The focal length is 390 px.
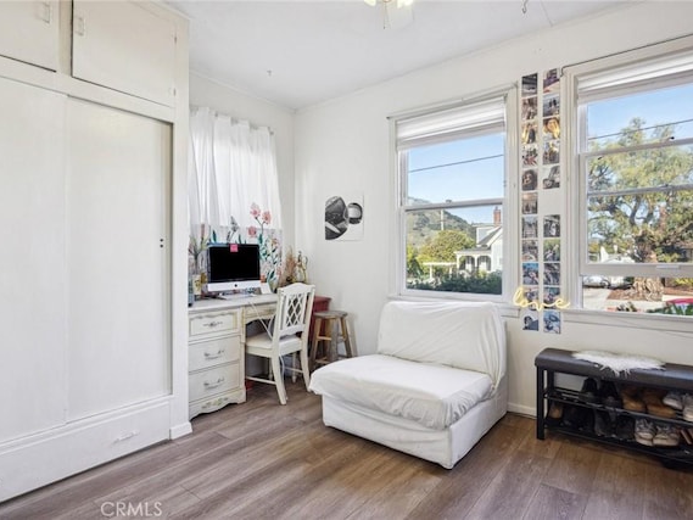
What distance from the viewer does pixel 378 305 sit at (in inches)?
149

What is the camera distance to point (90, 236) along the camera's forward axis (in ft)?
7.33

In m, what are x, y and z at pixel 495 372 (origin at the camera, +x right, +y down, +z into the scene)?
(1.01, 0.76, 2.65)

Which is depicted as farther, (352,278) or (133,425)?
(352,278)

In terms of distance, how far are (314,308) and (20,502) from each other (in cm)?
255

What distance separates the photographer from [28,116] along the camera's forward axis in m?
1.98

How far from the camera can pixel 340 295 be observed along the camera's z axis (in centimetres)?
406

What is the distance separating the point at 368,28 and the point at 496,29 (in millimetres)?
924

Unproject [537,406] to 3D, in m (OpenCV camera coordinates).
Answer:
(1.25, 0.95, 2.55)

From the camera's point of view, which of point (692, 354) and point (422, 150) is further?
point (422, 150)

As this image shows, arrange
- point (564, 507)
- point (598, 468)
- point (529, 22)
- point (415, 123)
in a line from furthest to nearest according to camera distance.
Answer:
point (415, 123) → point (529, 22) → point (598, 468) → point (564, 507)

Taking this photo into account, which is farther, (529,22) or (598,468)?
(529,22)

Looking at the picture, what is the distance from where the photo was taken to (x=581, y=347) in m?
2.70

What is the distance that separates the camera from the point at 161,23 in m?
2.50

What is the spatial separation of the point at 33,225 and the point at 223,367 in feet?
5.30

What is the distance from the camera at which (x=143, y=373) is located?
2.46 m

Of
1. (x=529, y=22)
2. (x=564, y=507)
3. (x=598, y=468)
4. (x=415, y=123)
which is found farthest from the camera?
(x=415, y=123)

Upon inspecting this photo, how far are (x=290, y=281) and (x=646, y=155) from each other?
306 cm

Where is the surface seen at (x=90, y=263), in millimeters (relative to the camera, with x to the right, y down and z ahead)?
(-1471, 21, 2235)

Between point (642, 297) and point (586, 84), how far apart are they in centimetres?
150

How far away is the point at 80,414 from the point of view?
7.17ft

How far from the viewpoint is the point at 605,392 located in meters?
2.46

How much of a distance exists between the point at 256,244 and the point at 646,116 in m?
3.21
